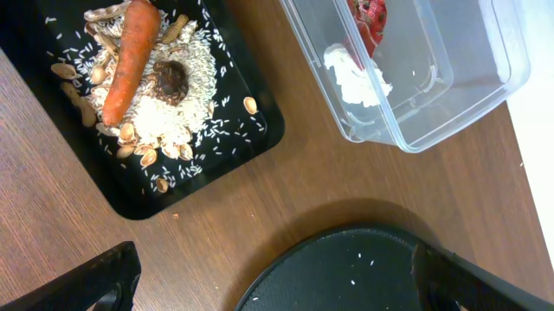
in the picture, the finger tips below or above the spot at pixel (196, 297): above
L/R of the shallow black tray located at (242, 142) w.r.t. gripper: left
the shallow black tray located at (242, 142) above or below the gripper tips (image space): above
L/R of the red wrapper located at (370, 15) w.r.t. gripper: right
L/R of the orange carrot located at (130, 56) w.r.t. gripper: left
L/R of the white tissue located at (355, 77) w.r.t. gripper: right
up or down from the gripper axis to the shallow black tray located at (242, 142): down
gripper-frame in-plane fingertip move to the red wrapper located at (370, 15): 10.9 cm right, then 7.6 cm up
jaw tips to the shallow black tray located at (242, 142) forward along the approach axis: 22.7 cm
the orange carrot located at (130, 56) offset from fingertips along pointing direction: 20.4 cm
